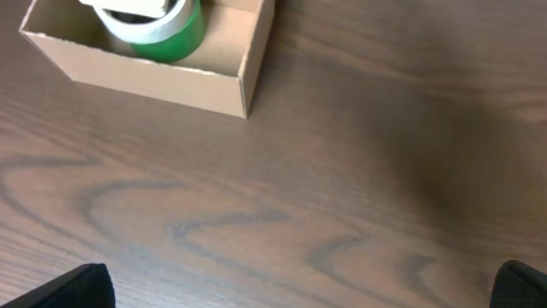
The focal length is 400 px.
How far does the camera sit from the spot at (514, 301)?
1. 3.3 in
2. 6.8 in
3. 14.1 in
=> 1
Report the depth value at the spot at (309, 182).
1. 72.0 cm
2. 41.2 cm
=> 2
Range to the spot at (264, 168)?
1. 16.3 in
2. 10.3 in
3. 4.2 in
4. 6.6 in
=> 1
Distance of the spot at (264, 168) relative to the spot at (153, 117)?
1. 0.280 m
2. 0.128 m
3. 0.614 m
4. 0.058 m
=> 2
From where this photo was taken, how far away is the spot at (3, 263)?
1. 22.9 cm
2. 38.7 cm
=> 2
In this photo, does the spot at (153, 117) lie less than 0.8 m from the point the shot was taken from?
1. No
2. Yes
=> 2
